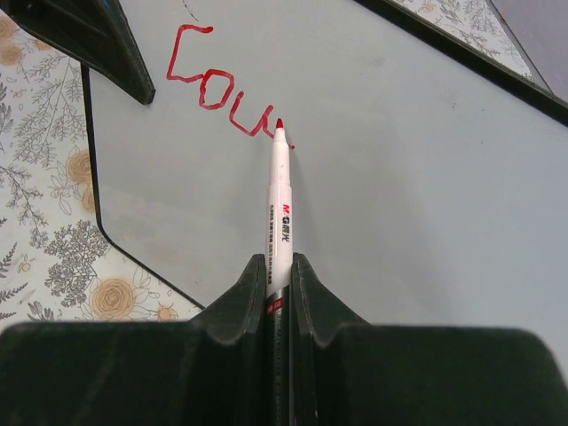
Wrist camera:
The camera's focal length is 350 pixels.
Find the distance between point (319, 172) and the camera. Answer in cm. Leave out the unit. 17.5
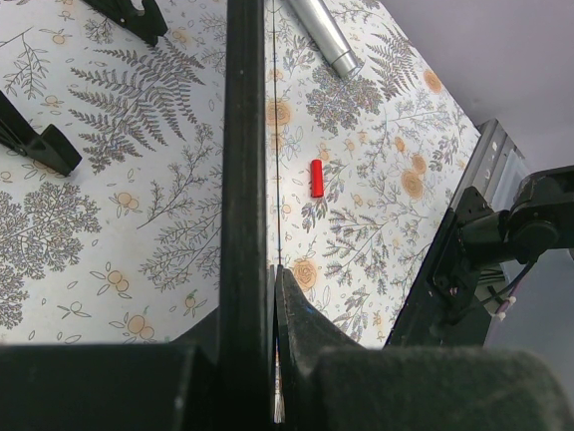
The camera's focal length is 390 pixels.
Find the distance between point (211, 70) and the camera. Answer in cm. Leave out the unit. 38.1
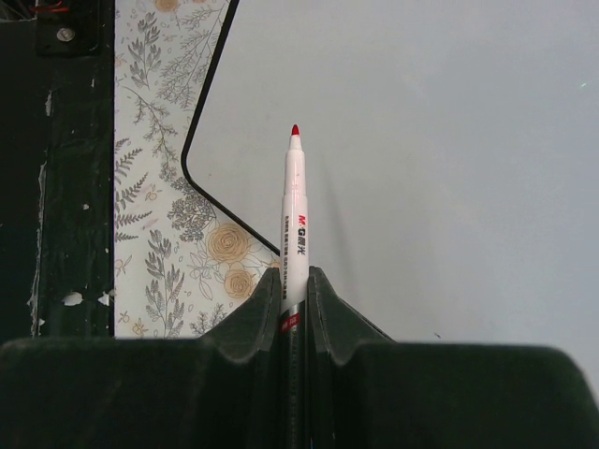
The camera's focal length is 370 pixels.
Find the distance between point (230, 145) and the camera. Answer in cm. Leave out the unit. 30.7
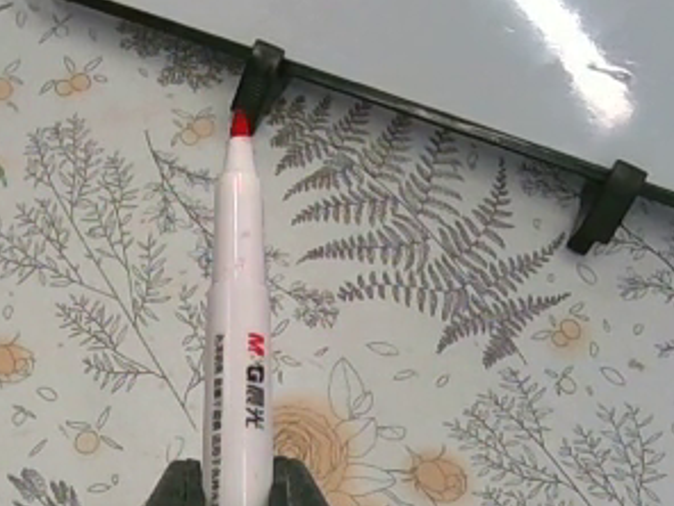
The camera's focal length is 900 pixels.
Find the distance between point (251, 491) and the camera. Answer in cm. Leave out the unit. 11.7
